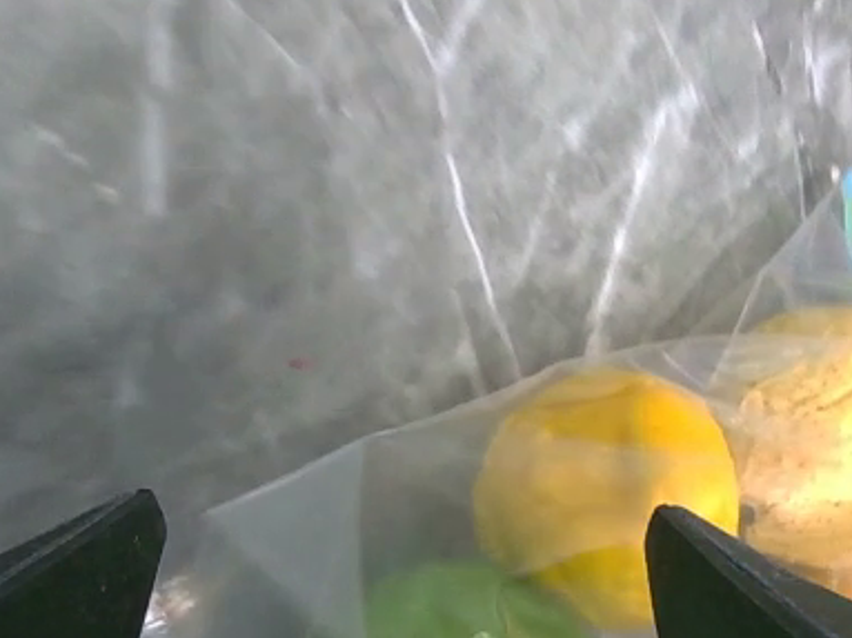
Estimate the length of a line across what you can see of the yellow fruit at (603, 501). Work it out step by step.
True span ≈ 5.4 cm
Opposite edges: (550, 588), (675, 385)
Apparent span = √((675 − 550)² + (588 − 385)²) = 238 px
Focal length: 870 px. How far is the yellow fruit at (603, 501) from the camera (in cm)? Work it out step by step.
Depth = focal length × true span / apparent span = 870 × 5.4 / 238 = 19.7 cm
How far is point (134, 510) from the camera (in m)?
0.139
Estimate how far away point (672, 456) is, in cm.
19.2
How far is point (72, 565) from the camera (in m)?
0.115
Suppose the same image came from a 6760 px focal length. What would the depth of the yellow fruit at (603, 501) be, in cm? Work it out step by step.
Depth = focal length × true span / apparent span = 6760 × 5.4 / 238 = 153.4 cm
